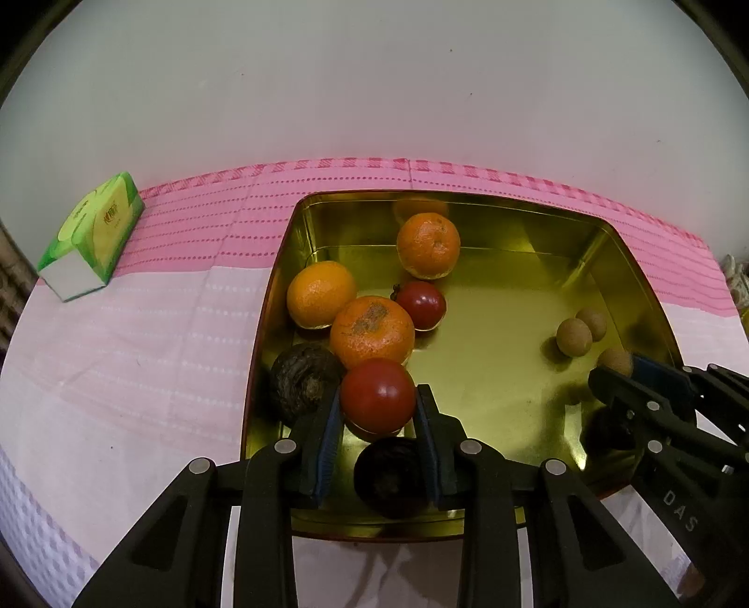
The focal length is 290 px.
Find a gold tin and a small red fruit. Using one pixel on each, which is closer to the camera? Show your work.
Gold tin: at (532, 262), depth ≈ 20.0 cm
Small red fruit: at (420, 298), depth ≈ 15.2 cm
Compare the depths: 15.2 < 20.0
Closer: small red fruit
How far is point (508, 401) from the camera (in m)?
0.145
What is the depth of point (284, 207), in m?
0.234
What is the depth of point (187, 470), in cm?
6.1
